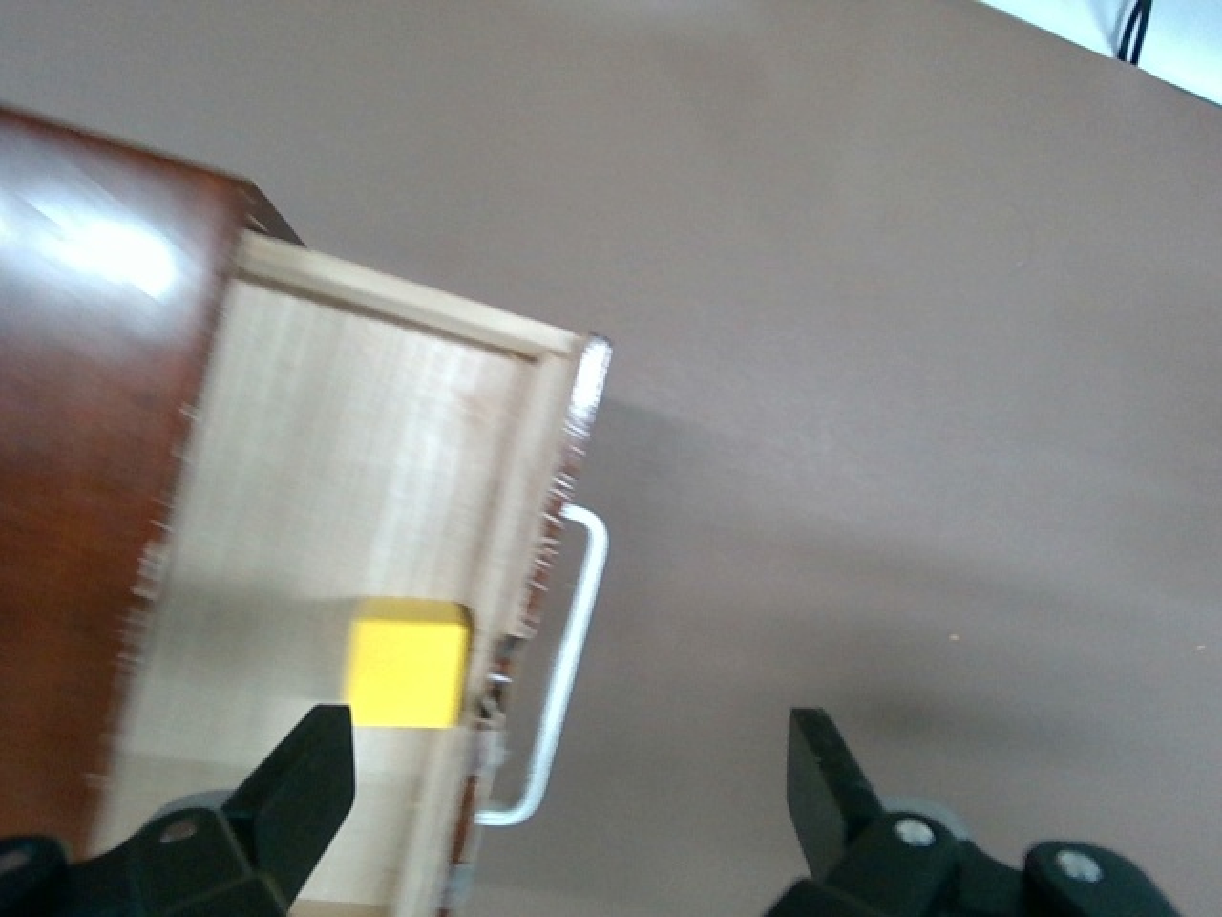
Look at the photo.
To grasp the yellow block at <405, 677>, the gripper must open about 0.05 m.
